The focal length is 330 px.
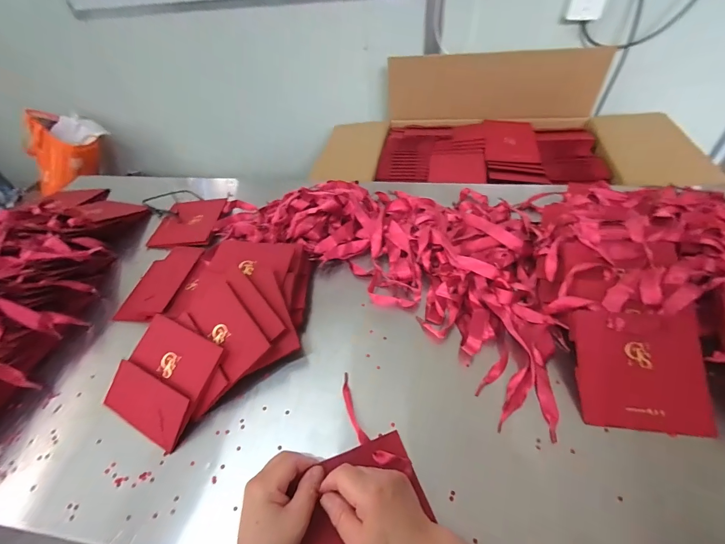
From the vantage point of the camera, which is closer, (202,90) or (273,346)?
(273,346)

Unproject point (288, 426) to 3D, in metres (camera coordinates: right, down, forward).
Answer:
(-0.095, 0.199, 0.430)

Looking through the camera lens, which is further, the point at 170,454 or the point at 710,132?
the point at 710,132

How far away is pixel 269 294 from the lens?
19.82 inches

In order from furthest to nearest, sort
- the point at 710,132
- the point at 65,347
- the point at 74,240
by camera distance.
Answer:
the point at 710,132, the point at 74,240, the point at 65,347

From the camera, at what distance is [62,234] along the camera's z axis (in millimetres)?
600

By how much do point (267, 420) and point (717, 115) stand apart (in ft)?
5.14

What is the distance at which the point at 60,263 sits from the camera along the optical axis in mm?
552

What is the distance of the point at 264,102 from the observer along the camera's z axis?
163.6cm

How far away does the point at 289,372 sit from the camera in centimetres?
48.4

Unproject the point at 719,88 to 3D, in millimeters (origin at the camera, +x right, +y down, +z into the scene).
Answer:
(1096, -565, 1029)

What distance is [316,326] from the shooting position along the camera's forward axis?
1.786ft

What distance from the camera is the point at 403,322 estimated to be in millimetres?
520

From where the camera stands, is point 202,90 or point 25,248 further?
point 202,90

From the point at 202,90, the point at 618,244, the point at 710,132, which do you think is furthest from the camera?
the point at 202,90

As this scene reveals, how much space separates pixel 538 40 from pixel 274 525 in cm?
126.6

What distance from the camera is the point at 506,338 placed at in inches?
19.61

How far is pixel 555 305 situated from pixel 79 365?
0.75 m

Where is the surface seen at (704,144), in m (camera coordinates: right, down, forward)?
(1.150, -0.427, 1.124)

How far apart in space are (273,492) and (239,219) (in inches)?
22.02

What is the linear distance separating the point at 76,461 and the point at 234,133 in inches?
65.10

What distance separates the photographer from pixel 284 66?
150.0 centimetres

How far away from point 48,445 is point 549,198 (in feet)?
2.96
